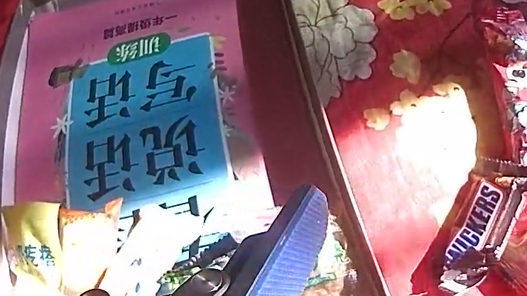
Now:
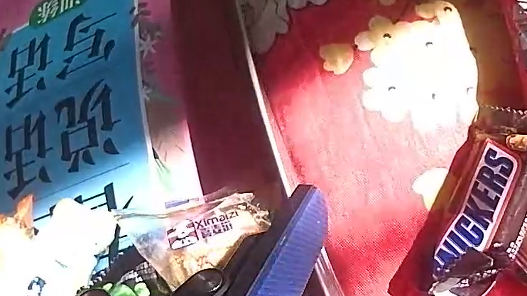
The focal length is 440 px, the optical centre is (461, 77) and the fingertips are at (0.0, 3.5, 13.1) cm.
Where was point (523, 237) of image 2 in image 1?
[505, 244]
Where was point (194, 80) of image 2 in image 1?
[268, 125]
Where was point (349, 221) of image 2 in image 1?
[384, 231]
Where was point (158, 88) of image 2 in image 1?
[236, 128]
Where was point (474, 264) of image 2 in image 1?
[472, 260]
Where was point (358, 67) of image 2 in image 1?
[392, 126]
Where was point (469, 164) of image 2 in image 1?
[469, 196]
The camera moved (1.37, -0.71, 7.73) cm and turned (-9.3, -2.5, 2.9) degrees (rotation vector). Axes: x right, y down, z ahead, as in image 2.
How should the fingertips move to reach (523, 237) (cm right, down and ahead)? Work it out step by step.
In image 1: (505, 244)
Lens distortion: small
Without the rotation = (505, 244) rotated by (9.3, 2.5, -2.9) degrees = (528, 164)
Shift in y = 164 - 237 = -73 px
Pixels from centre = 164 - 77 = 87 px
Depth = (focal length * move down - pixels from centre * move ahead) / shift = (440 * (-0.71) - 87 * 7.73) / (-73) = (-312.4 - 672.51) / (-73) = -984.91 / (-73) = 13.5 cm
Right of the camera: about 2.0 cm
Down from the camera: about 5.2 cm
Offset = (right, down, depth) - fingertips = (2.0, 5.2, 13.5) - (0.0, 3.5, 13.1) = (2.0, 1.7, 0.4) cm
Between the fingers? maybe
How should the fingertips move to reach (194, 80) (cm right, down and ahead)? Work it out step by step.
In image 1: (268, 125)
Lens distortion: too large to triangulate
Depth by eye: about 16.2 cm
Right of the camera: about -11.3 cm
Down from the camera: about 0.1 cm
Offset = (right, down, depth) - fingertips = (-11.3, 0.1, 16.2) - (0.0, 3.5, 13.1) = (-11.3, -3.4, 3.1) cm
Between the fingers? no
